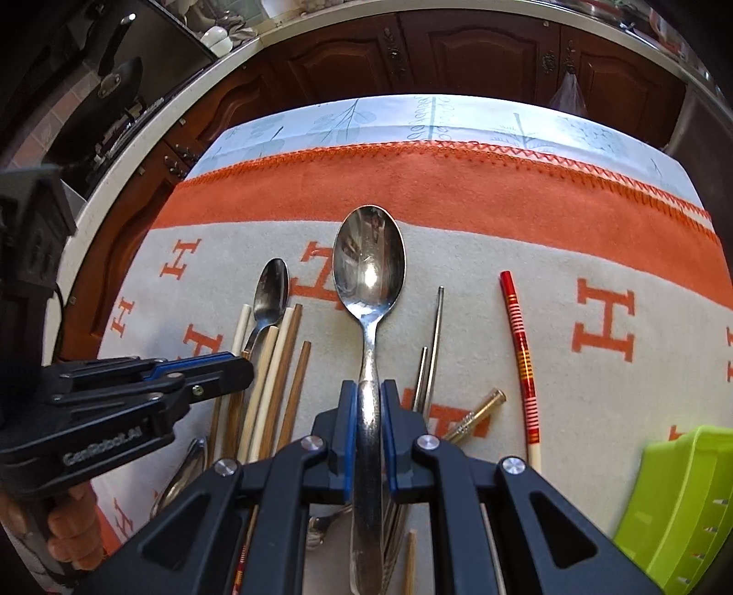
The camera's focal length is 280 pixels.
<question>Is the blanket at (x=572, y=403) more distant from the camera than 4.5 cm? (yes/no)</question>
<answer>yes</answer>
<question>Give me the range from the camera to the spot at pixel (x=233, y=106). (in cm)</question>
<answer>roughly 45.1 cm</answer>
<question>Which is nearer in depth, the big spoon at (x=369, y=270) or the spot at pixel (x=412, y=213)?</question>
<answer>the big spoon at (x=369, y=270)</answer>
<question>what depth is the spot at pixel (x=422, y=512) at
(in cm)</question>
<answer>roughly 11.0 cm</answer>
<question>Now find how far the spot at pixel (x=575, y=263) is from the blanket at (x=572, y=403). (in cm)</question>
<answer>roughly 8.2 cm</answer>
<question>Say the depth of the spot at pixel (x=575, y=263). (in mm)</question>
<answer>roughly 132 mm</answer>
